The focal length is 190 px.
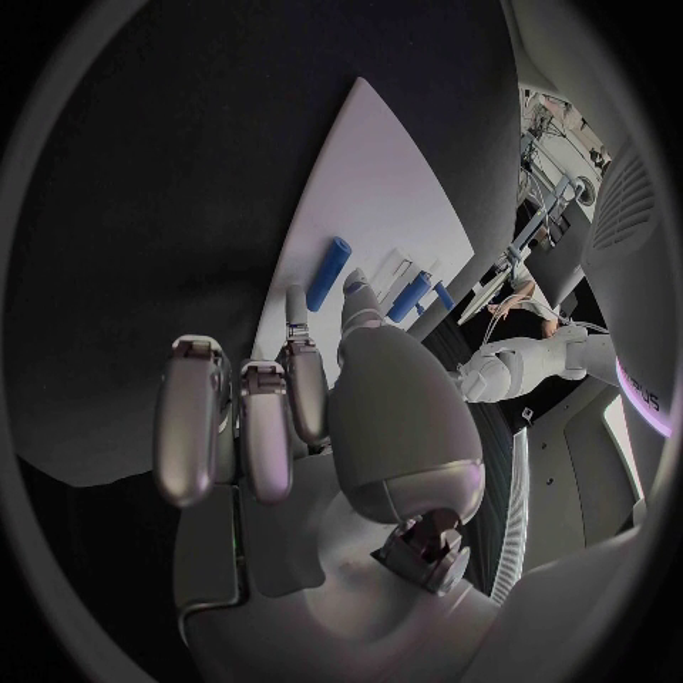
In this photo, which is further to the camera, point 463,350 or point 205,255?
point 463,350

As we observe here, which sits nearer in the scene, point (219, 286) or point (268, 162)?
point (268, 162)

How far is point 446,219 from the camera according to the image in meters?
0.185

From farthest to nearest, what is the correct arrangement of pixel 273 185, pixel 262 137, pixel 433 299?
pixel 433 299
pixel 273 185
pixel 262 137

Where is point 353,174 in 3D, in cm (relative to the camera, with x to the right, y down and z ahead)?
(1.0, -8.0, 9.8)

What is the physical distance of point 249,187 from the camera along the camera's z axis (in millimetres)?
80

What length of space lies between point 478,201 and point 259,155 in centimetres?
28.0

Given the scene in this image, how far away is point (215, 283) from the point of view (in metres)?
0.108

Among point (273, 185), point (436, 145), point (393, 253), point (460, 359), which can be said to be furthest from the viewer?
point (460, 359)

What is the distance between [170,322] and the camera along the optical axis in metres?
0.105

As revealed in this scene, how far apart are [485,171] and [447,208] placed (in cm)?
7.8

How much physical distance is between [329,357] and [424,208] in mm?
202

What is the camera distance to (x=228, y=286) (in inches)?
4.56

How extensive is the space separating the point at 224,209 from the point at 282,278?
0.184 ft

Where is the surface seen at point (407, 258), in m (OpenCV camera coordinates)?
(0.072, -0.066, 0.178)

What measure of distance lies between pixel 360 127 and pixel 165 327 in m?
0.163

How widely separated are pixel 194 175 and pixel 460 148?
20.3 cm

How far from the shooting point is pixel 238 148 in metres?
0.063

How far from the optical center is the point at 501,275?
1188mm

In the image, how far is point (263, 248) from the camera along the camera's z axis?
111 millimetres

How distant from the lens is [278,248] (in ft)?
0.384

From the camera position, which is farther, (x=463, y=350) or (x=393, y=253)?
(x=463, y=350)

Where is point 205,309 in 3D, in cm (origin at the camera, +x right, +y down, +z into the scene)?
(-9.3, -1.8, 11.7)
